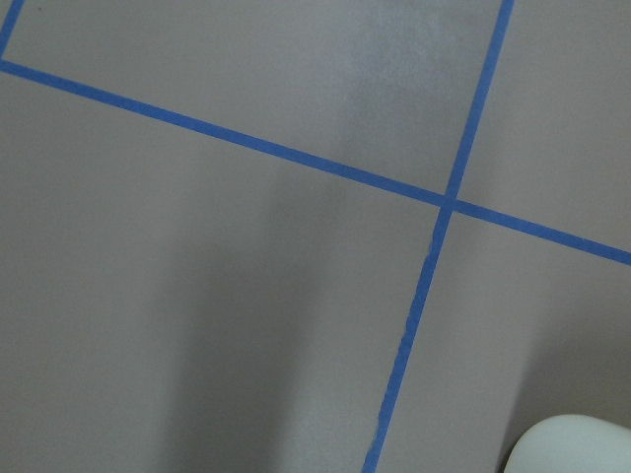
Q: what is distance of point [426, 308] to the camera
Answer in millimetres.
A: around 364 millimetres
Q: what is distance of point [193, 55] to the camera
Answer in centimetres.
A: around 38.5 centimetres
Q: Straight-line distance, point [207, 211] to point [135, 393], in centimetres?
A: around 15.5 centimetres
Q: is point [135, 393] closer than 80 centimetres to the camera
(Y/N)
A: Y
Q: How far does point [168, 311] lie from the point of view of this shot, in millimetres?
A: around 366 millimetres
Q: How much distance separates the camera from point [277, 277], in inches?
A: around 14.5 inches
